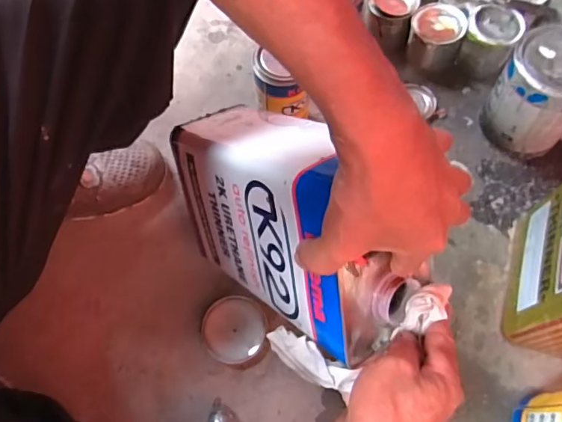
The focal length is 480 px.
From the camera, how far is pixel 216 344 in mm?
569

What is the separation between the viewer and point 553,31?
576 mm

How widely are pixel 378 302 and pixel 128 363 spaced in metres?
0.335

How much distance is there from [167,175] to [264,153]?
30.6 cm

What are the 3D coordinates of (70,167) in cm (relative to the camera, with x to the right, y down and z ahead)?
(-18.2, -3.8, 40.7)

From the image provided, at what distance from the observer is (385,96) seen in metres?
0.239

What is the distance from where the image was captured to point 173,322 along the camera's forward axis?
1.924 ft

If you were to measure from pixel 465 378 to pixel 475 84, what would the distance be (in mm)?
416

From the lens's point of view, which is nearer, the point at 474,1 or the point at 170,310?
the point at 170,310

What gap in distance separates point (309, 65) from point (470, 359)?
46.3 cm

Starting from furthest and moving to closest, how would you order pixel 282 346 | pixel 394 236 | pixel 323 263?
pixel 282 346 → pixel 323 263 → pixel 394 236

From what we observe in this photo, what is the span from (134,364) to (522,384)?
17.74 inches

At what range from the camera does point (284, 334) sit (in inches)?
16.59

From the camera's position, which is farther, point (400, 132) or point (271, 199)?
point (271, 199)

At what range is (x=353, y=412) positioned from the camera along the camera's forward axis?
32.2 centimetres

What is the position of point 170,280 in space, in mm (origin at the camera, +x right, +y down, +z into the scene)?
(-143, 89, 609)

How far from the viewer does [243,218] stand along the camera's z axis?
0.423 meters

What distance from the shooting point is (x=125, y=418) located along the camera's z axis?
0.540m

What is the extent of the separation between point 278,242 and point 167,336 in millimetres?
264

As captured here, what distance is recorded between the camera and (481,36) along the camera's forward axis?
65.8 centimetres

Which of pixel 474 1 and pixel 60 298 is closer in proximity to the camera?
pixel 60 298

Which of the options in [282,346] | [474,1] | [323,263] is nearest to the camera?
[323,263]

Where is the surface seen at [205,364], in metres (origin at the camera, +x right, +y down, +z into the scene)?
(-0.090, 0.182, 0.564)
